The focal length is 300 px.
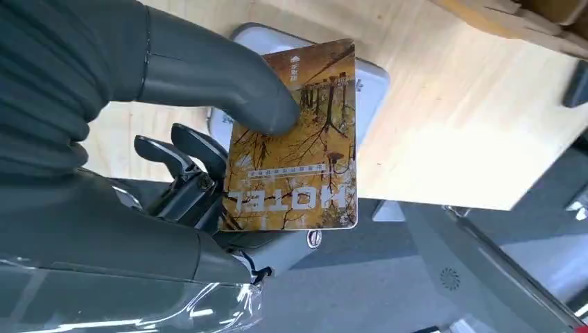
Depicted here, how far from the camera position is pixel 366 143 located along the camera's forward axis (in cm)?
29.6

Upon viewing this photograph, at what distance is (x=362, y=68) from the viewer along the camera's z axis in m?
0.211

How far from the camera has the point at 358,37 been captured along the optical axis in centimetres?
22.8
